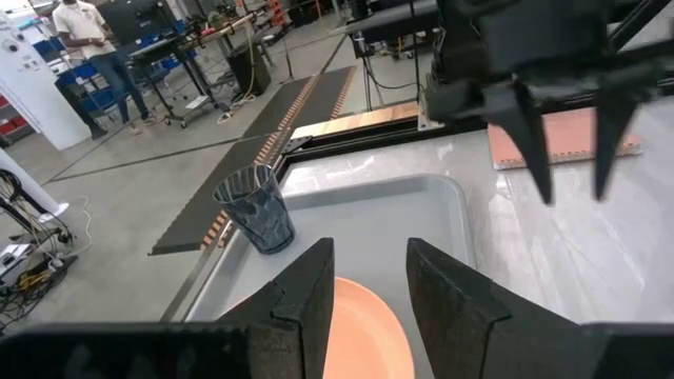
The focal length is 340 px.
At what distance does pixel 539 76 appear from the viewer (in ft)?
0.643

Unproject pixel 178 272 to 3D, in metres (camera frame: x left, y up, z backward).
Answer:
(0.928, -0.457, -1.949)

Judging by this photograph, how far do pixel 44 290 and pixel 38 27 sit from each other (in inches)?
151.98

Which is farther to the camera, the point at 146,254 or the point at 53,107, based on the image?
the point at 53,107

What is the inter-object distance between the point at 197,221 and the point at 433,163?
2038 mm

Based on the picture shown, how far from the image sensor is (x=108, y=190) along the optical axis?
333.0 cm

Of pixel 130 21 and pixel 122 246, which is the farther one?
pixel 130 21

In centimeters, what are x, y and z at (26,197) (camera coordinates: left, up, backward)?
(263.9, -4.0, -284.3)

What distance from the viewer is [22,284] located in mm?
2350

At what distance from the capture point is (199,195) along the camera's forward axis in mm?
2594

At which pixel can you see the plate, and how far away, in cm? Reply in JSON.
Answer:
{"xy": [362, 332], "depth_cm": 36.5}

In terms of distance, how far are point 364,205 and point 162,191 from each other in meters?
2.824

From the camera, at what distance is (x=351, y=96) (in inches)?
117.09

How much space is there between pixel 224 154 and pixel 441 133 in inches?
107.42

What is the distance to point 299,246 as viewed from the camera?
0.521m

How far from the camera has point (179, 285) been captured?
1851 millimetres

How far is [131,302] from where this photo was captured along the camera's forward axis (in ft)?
6.163

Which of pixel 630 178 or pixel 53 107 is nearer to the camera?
pixel 630 178
